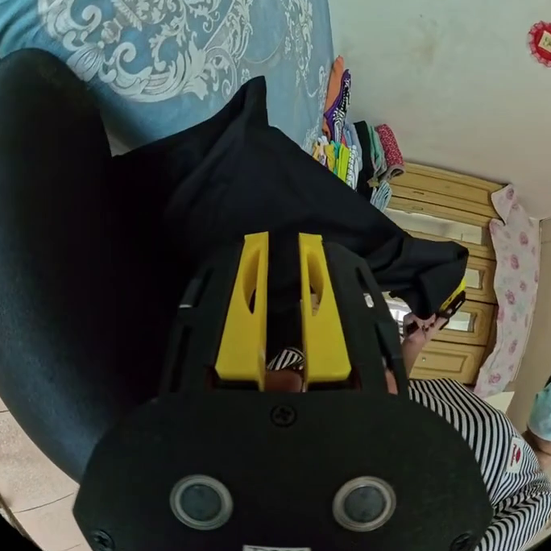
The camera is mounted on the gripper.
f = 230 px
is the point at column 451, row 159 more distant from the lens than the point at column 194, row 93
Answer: yes
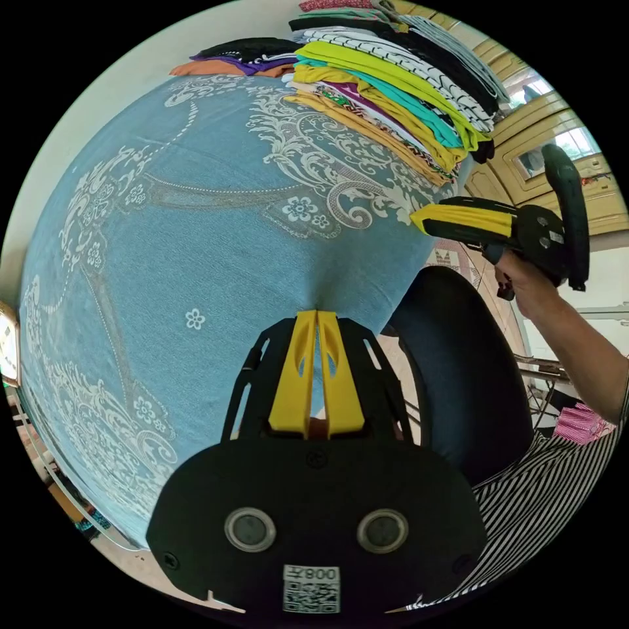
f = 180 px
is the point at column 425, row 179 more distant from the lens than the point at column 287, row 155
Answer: yes
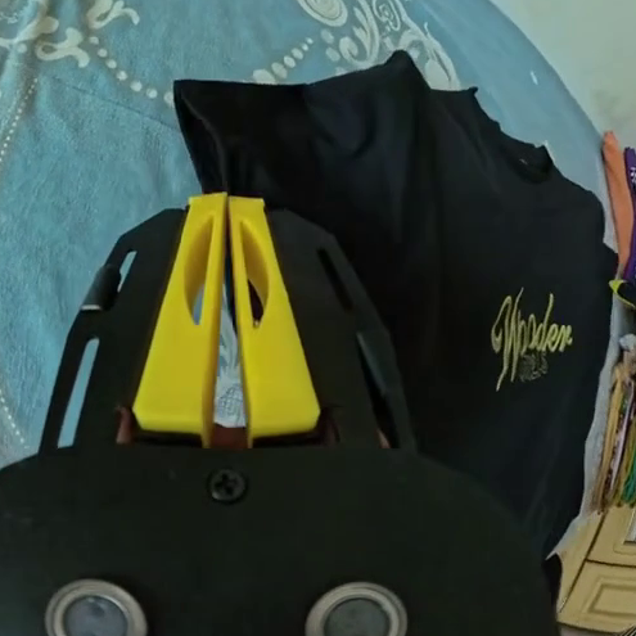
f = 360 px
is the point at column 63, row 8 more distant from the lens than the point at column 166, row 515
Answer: yes
